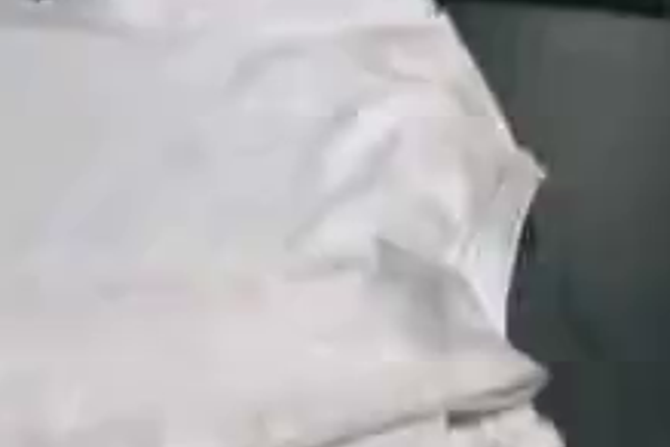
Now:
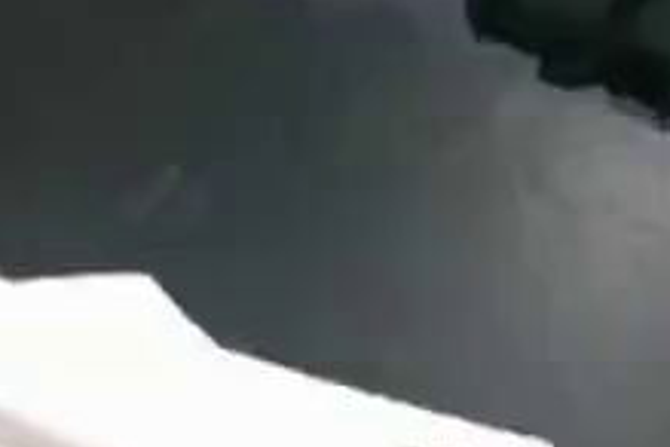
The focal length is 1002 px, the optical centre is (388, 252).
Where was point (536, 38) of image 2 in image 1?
hidden
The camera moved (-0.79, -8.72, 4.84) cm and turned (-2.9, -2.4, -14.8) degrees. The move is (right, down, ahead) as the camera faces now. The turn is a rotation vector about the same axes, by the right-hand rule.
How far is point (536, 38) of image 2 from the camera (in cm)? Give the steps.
In image 1: hidden, so can't triangulate
Depth by eye ≈ 157.0 cm
